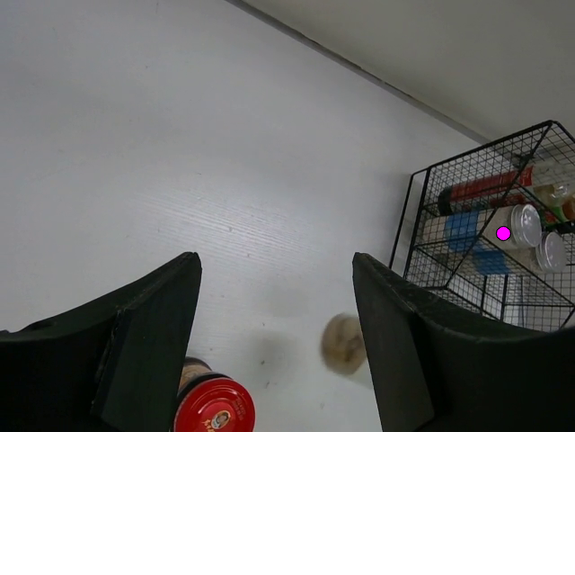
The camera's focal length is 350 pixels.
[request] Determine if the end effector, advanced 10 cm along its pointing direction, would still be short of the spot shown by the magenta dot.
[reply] yes
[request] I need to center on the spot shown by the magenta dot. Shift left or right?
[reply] right
